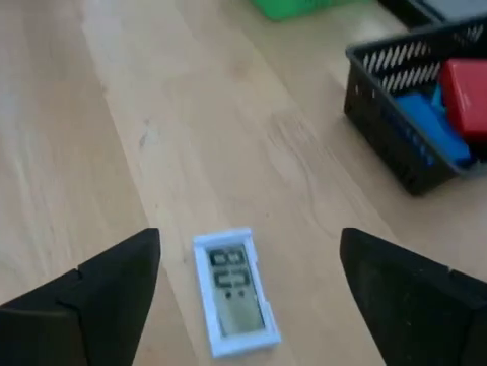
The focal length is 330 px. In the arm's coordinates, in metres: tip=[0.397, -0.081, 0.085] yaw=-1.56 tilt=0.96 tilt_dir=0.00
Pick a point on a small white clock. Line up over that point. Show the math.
Small white clock: at (234, 293)
Spot straight below the gripper: (235, 302)
Offset right in the image ~ 0.000 m
Offset up in the image ~ 0.005 m
Image right, in the arm's axes = (cos(yaw), sin(yaw)) = (cos(-1.56), sin(-1.56)) = (0.011, -1.000)
Image up, in the arm's axes = (-sin(yaw), cos(yaw)) = (1.000, 0.011)
Move = offset right * image right + offset up * image up = 0.000 * (0.011, -1.000) + 0.005 * (1.000, 0.011) = (0.005, 0.000) m
Target = tip + move = (0.397, -0.081) + (0.005, 0.000) = (0.402, -0.081) m
Distance to move = sqrt(0.005**2 + 0.000**2) = 0.005 m
Lined up already (within 0.02 m)? 0.005 < 0.02, so yes
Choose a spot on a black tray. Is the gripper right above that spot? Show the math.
Black tray: at (399, 70)
Spot straight below the gripper: (235, 302)
Offset right in the image ~ 0.131 m
Offset up in the image ~ 0.168 m
Image right, in the arm's axes = (cos(yaw), sin(yaw)) = (cos(-1.56), sin(-1.56)) = (0.011, -1.000)
Image up, in the arm's axes = (-sin(yaw), cos(yaw)) = (1.000, 0.011)
Move = offset right * image right + offset up * image up = 0.131 * (0.011, -1.000) + 0.168 * (1.000, 0.011) = (0.169, -0.129) m
Target = tip + move = (0.397, -0.081) + (0.169, -0.129) = (0.566, -0.210) m
Distance to move = sqrt(0.169**2 + (-0.129)**2) = 0.213 m
Lined up (within 0.02 m)? 0.213 >= 0.02, so no
